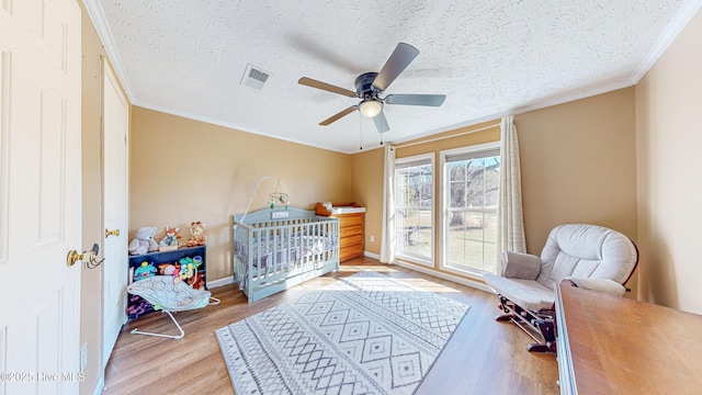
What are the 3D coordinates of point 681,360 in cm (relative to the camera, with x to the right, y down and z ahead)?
(101, 50, 65)

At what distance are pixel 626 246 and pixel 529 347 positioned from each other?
108cm

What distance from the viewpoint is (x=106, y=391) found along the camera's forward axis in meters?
1.34

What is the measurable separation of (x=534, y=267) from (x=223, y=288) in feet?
11.9

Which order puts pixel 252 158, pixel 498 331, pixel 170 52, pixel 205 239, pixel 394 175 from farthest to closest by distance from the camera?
pixel 394 175
pixel 252 158
pixel 205 239
pixel 498 331
pixel 170 52

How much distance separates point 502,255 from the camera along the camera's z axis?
88.0 inches

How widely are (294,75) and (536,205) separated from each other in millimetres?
2844

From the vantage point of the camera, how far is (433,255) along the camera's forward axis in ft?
10.8

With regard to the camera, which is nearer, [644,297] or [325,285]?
[644,297]

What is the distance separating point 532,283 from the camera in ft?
6.80

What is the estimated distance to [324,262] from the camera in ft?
10.8

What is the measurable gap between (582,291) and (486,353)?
3.11ft

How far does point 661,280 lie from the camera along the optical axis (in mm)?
1536

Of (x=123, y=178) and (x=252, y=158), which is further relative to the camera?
(x=252, y=158)

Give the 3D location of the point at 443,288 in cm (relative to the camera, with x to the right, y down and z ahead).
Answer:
(123, 120, 284)

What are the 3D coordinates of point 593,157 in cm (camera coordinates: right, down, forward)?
(233, -38, 206)

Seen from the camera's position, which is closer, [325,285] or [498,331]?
[498,331]

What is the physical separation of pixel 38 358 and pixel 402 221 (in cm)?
372

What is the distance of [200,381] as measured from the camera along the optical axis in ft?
4.66

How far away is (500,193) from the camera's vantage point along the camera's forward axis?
2531 mm

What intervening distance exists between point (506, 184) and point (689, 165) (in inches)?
49.0

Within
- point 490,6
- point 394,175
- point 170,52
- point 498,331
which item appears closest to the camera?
point 490,6

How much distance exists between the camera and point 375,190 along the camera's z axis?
4156mm
